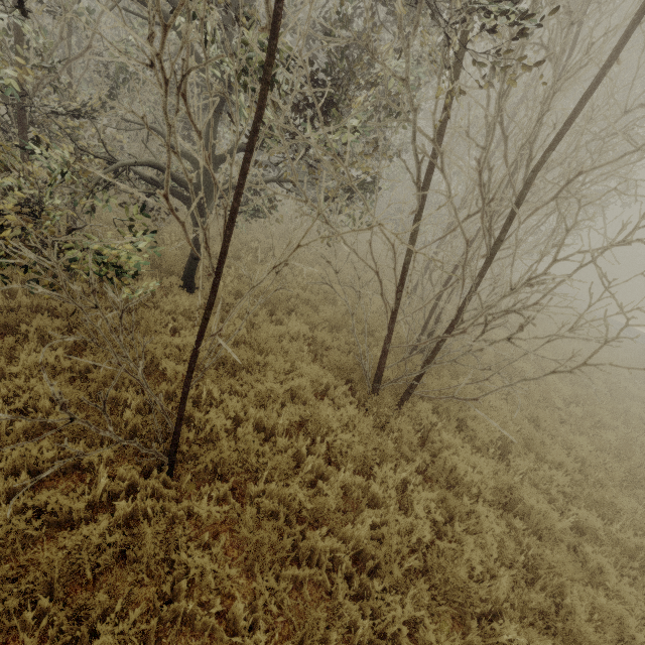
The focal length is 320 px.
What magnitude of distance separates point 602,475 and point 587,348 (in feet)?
39.7

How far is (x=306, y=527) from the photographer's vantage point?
395cm

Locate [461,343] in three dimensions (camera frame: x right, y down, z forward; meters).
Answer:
(4.67, 0.70, 10.88)

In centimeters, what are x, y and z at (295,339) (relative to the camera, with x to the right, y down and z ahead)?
(-63, 39, 762)

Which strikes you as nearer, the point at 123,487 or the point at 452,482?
the point at 123,487

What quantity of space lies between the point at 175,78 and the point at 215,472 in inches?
172

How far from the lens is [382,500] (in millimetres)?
4648

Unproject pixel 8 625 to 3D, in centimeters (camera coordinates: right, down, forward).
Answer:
(-240, 231, 246)

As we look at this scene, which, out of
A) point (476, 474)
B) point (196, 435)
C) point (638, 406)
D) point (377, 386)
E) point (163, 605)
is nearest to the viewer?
point (163, 605)

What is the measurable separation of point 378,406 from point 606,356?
1441 centimetres

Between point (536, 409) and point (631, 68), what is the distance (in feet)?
52.8

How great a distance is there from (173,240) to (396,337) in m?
6.95

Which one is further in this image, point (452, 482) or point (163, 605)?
point (452, 482)

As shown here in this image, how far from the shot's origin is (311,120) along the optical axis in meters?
4.94

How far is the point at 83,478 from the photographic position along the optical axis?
12.5ft

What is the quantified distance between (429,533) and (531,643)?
1362 mm

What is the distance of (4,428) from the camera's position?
3781mm

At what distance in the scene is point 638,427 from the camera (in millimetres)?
9016

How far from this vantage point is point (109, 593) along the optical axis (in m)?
2.92

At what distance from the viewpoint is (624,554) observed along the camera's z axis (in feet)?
16.8

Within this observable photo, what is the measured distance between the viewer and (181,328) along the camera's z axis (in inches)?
267

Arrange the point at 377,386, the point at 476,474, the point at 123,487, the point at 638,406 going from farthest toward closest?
the point at 638,406
the point at 377,386
the point at 476,474
the point at 123,487

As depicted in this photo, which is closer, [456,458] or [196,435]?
[196,435]
